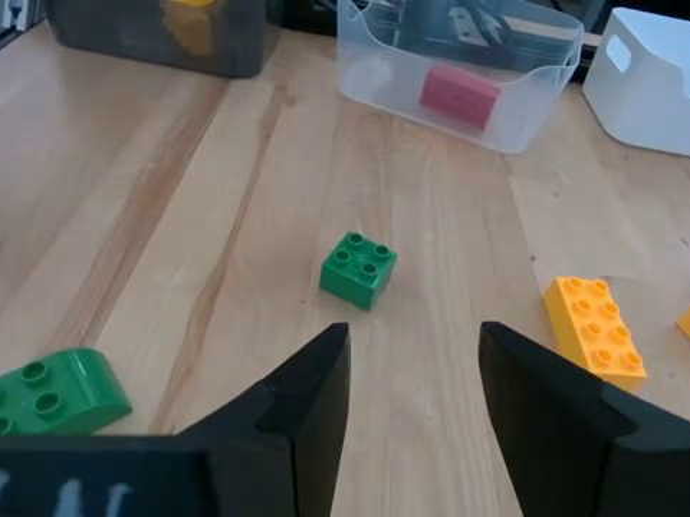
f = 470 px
If you measured straight from the spot located at 360,269 to the orange brick located at 597,329 with a ruler, what would you get? A rough figure will do. Write numbers in words.

twelve centimetres

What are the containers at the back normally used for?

They are normally used for storing and organizing small items.

Tell me the distance between the camera and the spot located at 360,269. A rough figure will do. Write numbers in words.

twenty-three centimetres

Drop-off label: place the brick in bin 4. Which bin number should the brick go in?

Bin 4.

Work out how far the point at 189,152 is from the camera's viewpoint. A rough figure will do. Write numbers in words.

thirty-one centimetres

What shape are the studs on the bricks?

Round, like short cylinders.

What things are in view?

Green, orange and pink toy bricks, several plastic bins, a wooden surface and two black gripper fingers are in view.

